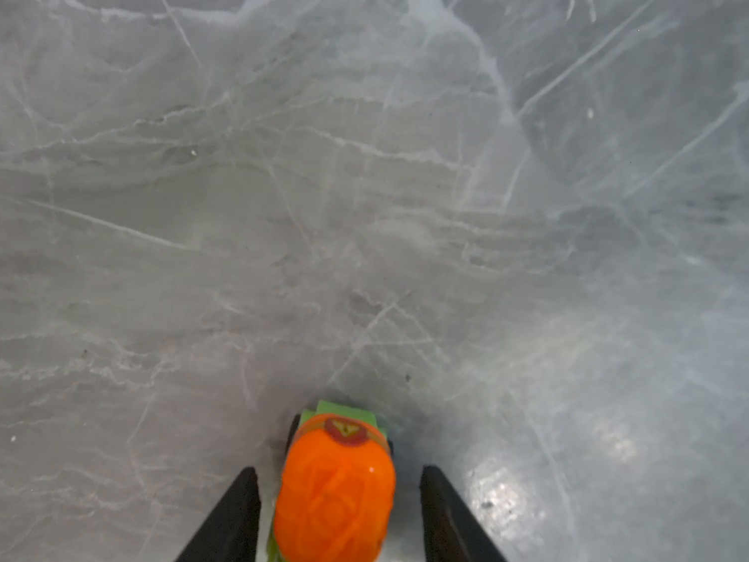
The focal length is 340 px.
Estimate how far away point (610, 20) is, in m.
0.104
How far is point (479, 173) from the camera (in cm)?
10.6
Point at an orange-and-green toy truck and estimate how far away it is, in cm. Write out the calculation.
Pixel: (333, 508)
Opposite edges: (278, 496), (388, 517)
Size in the image = √((388 - 278)² + (517 - 496)²) = 112 px
Actual size ≈ 2.5 cm
Distance from the camera = focal length · actual size / size in the image = 340 · 2.5 / 112 = 7.6 cm
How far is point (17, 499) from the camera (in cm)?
12.0
